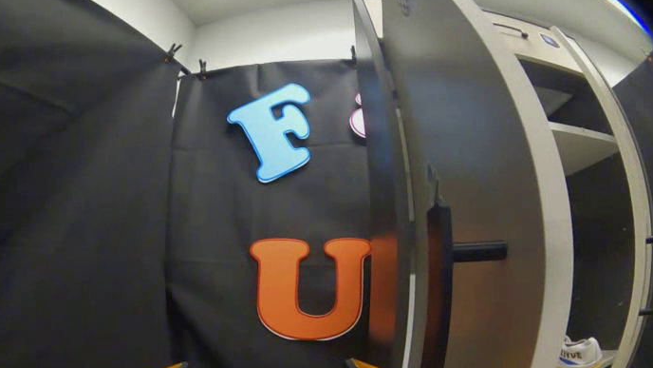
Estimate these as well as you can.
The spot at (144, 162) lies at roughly 69.9 centimetres from the camera.
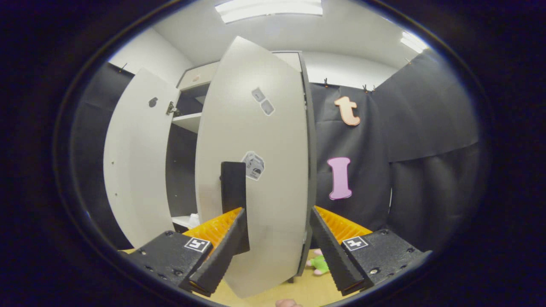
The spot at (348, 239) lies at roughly 6.7 centimetres from the camera.
